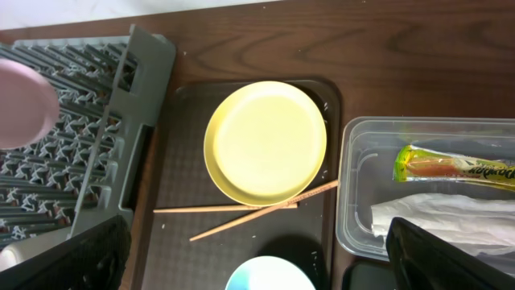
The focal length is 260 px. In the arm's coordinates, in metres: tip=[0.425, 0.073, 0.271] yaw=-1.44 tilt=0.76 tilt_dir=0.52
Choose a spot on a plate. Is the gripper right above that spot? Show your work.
Plate: pixel (265, 140)
Going straight down, the gripper lands at: (326, 222)
Gap right in the image: about -0.082 m
Gap up in the image: about 0.118 m
Image right, in the arm's axes = (cos(yaw), sin(yaw)) = (cos(-1.44), sin(-1.44)) = (0.130, -0.991)
Image up, in the arm's axes = (-sin(yaw), cos(yaw)) = (0.991, 0.130)
Move = gap right * image right + gap up * image up = -0.082 * (0.130, -0.991) + 0.118 * (0.991, 0.130) = (0.106, 0.097) m
Target = tip + move = (0.425, 0.073) + (0.106, 0.097) = (0.531, 0.170) m
Length of the move = sqrt(0.106^2 + 0.097^2) = 0.144 m
Lined up (within 0.02 m)? 0.144 >= 0.02, so no
